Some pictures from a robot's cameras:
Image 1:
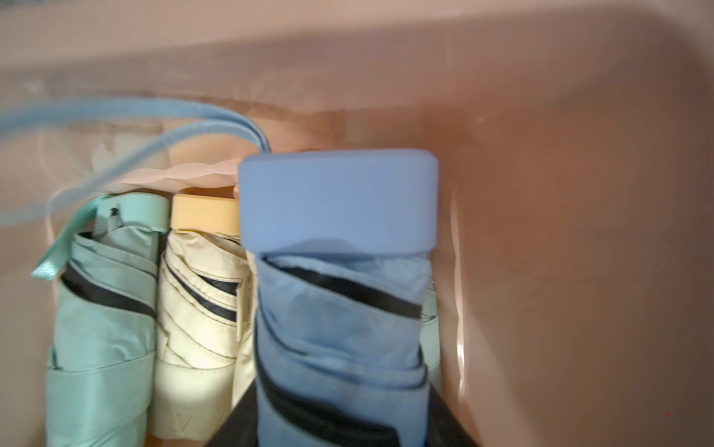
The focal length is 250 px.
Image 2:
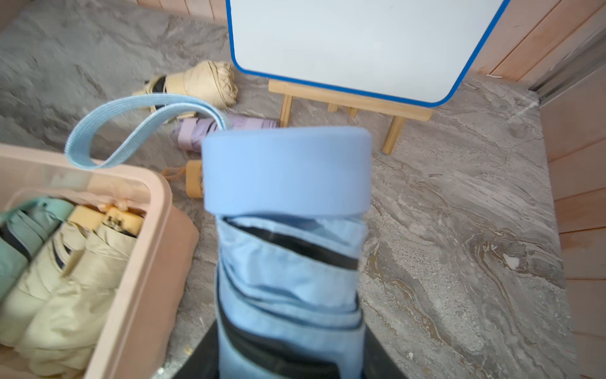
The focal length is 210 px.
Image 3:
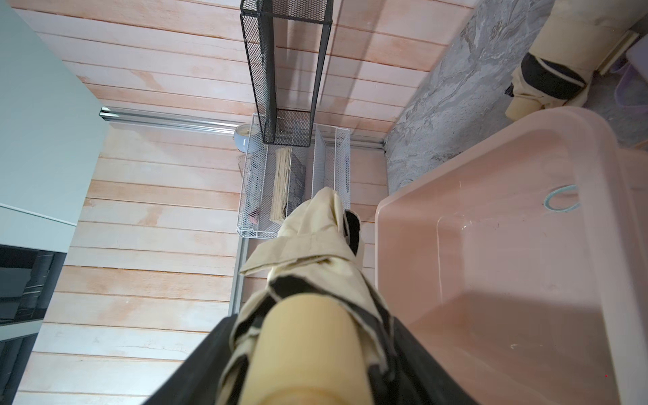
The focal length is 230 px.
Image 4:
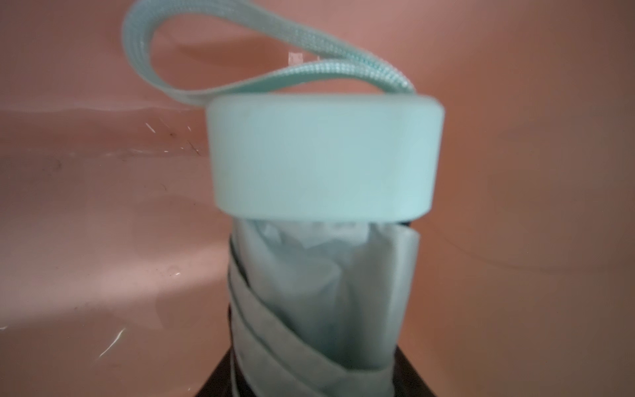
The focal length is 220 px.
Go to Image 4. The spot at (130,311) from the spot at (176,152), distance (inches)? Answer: 4.1
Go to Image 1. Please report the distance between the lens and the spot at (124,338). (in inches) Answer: 6.0
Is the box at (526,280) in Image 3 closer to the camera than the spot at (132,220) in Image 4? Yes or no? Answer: no
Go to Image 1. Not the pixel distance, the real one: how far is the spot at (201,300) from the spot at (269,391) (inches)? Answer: 5.0
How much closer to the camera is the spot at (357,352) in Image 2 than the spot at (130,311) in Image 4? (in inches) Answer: 3.5
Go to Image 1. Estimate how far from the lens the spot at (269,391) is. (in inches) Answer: 2.4
